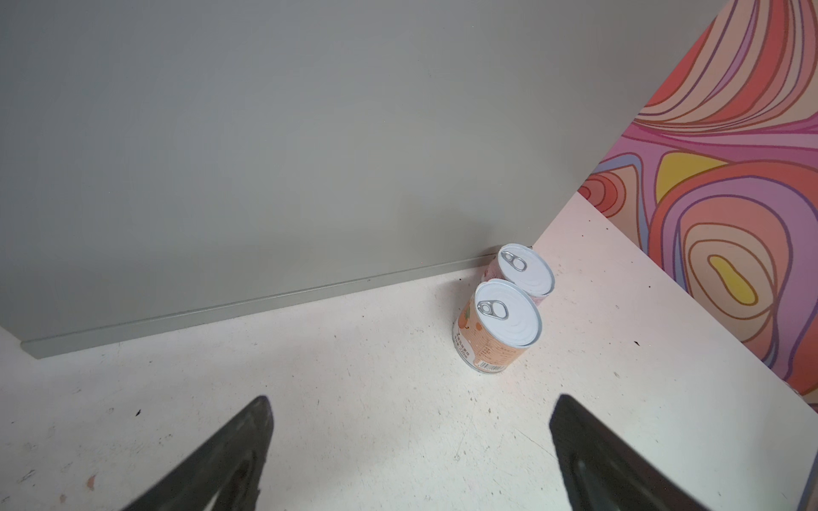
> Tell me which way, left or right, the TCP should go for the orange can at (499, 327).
right
